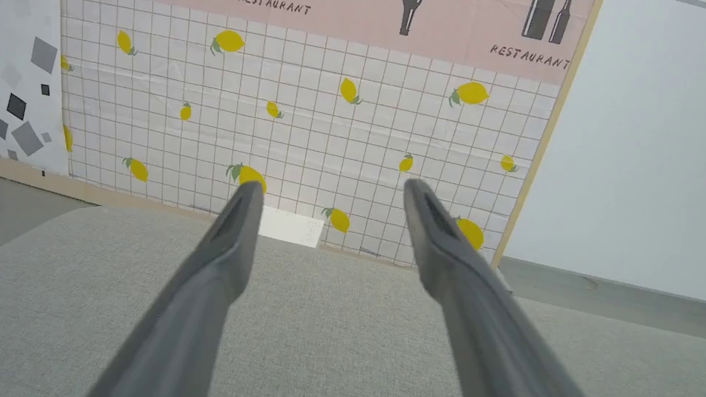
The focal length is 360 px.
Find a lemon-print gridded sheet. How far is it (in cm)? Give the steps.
Position in the image: (327, 152)
Edge pixels: (63, 87), (522, 183)
Span in pixels = sqrt((522 - 63)^2 + (183 - 87)^2) = 469 px
True span ≈ 126.9 cm
Depth = focal length * true span / span in pixels = 360 * 126.9 / 469 = 97.4 cm
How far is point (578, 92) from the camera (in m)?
0.964
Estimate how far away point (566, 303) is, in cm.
107.8
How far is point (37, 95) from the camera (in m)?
1.036
